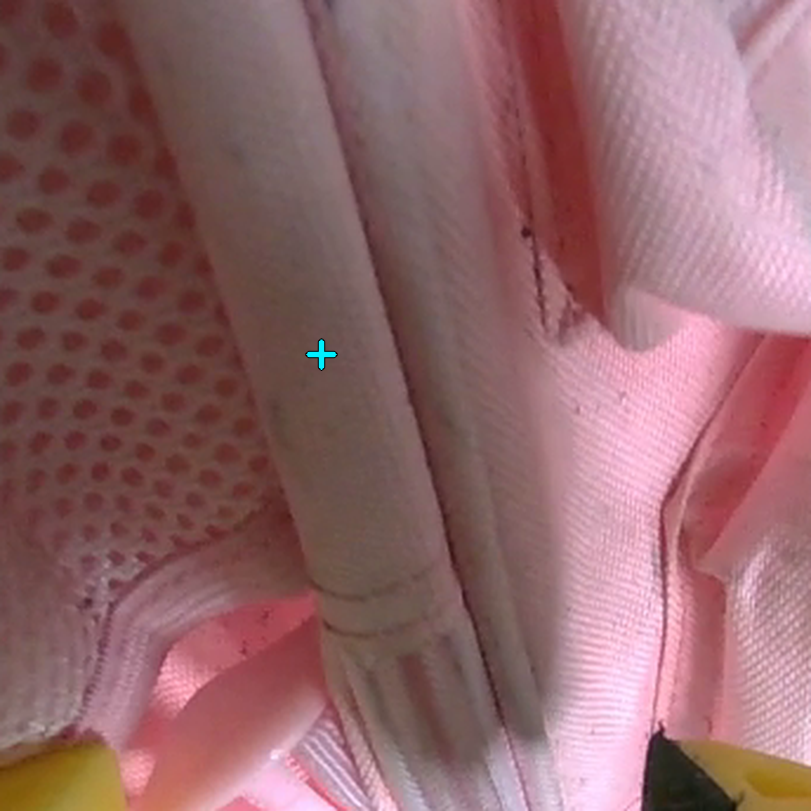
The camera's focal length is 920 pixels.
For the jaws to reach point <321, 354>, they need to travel 1 centimetre left, 5 centimetres up and 0 centimetres back.
